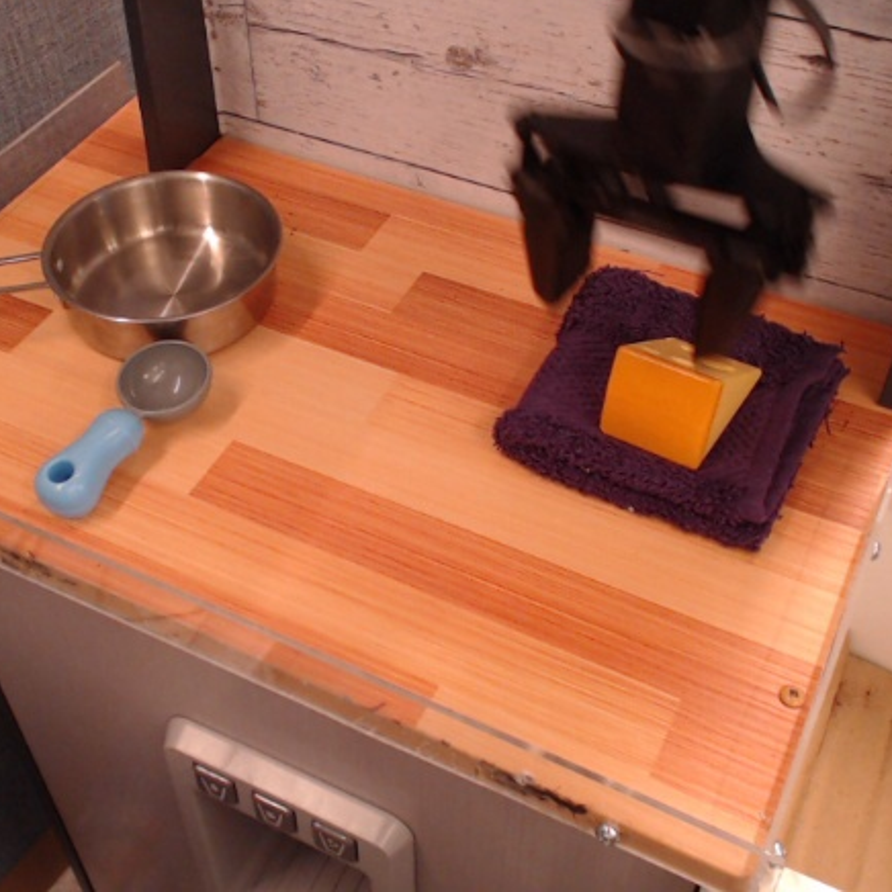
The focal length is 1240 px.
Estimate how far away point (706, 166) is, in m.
0.381
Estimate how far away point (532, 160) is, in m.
0.414
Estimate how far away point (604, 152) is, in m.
0.387
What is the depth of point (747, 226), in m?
0.379
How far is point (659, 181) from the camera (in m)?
0.377
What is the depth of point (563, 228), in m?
0.414
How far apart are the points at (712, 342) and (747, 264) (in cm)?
3.6
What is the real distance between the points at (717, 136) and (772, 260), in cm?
4.2
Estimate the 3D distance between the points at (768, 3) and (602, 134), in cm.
7.0
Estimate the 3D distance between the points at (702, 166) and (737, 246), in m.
0.026
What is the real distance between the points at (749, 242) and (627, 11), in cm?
7.9
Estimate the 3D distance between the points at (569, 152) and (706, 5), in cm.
8.1
